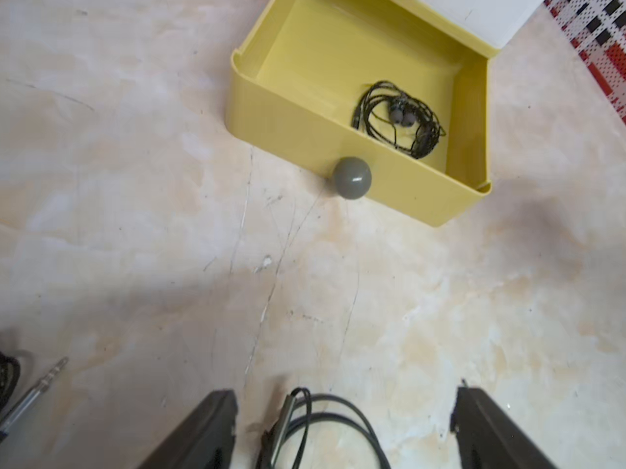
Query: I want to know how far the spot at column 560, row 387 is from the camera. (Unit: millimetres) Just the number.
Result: 256
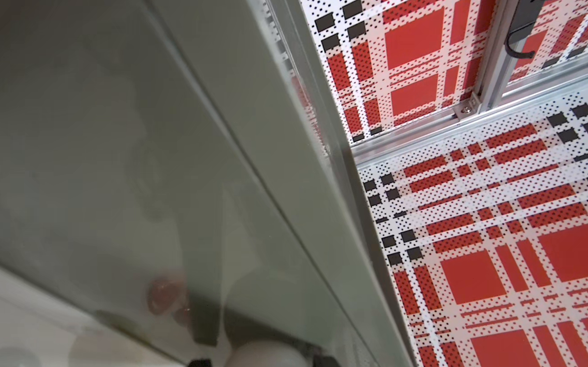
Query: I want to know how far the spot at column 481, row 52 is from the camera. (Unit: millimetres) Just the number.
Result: 485
